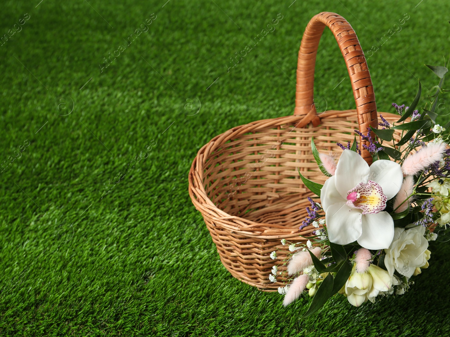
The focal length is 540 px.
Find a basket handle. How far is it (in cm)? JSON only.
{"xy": [353, 69], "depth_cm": 55.7}
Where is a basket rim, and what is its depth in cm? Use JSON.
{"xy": [238, 219], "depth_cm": 59.1}
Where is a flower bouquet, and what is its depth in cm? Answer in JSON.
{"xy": [387, 204], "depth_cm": 52.6}
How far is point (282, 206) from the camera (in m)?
0.829
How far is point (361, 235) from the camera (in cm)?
50.1
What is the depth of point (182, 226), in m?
0.827
